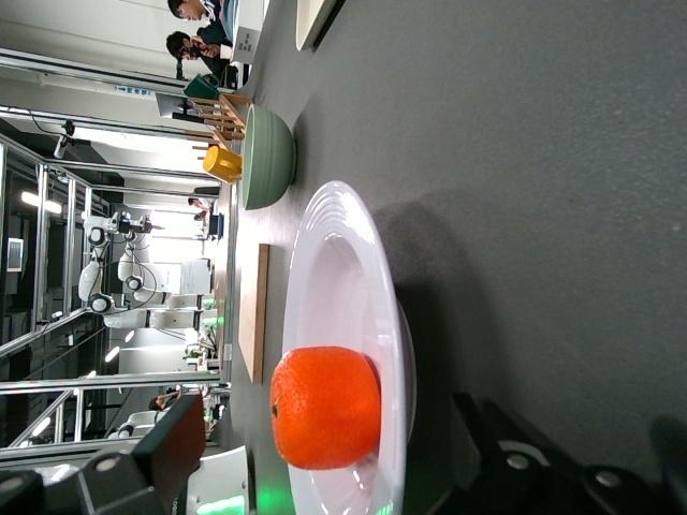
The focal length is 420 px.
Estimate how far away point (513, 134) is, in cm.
14.7
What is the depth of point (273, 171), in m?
0.485
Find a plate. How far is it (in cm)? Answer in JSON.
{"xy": [341, 305], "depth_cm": 28.6}
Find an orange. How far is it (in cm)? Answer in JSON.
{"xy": [325, 397], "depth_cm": 20.7}
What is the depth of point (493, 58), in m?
0.160
